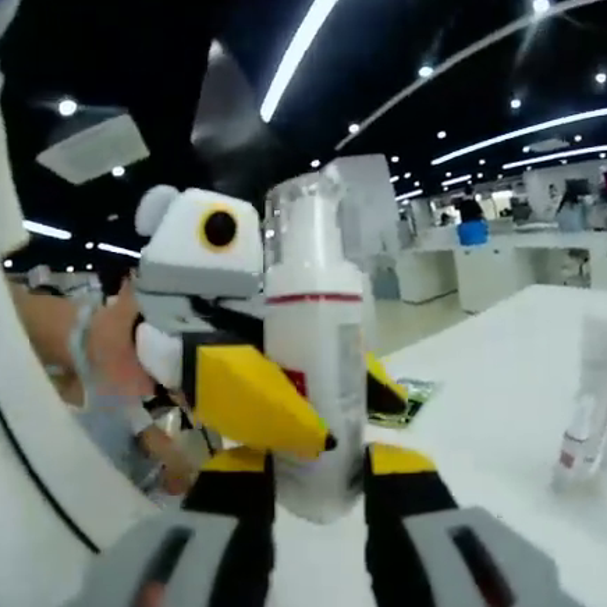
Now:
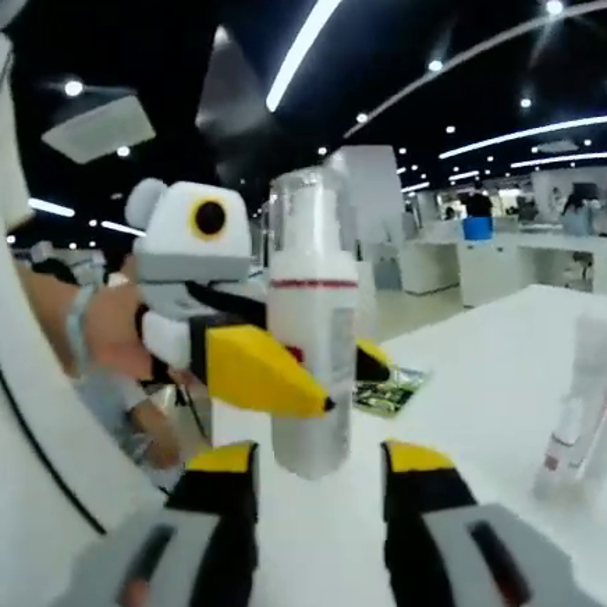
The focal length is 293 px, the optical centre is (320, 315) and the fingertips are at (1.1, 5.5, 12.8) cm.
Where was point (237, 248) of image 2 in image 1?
[248, 261]
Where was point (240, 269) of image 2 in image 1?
[250, 284]
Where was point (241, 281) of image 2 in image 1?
[250, 298]
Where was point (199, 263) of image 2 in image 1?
[208, 277]
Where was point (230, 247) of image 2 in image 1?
[240, 259]
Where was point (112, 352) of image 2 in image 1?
[117, 368]
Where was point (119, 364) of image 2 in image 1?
[125, 381]
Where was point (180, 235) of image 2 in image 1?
[189, 247]
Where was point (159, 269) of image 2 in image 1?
[167, 282]
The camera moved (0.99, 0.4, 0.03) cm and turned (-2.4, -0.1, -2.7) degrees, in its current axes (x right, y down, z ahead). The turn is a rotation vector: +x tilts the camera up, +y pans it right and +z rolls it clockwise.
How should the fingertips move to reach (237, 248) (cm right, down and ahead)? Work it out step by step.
Same point in image 1: (248, 261)
Lens distortion: too large to triangulate
Estimated depth ≈ 18.7 cm
Right of the camera ≈ -5.6 cm
Down from the camera ≈ -4.5 cm
From the fingertips = (right, down, depth) - fingertips = (-5.6, -4.5, 18.7) - (1.1, 5.5, 12.8) = (-6.7, -10.0, 5.9) cm
If I closed now, would that point be between the fingertips? no
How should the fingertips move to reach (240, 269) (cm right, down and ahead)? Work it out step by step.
Same point in image 1: (250, 284)
Lens distortion: too large to triangulate
Estimated depth ≈ 19.3 cm
Right of the camera ≈ -5.5 cm
Down from the camera ≈ -3.1 cm
From the fingertips = (right, down, depth) - fingertips = (-5.5, -3.1, 19.3) - (1.1, 5.5, 12.8) = (-6.6, -8.6, 6.5) cm
If I closed now, would that point be between the fingertips? no
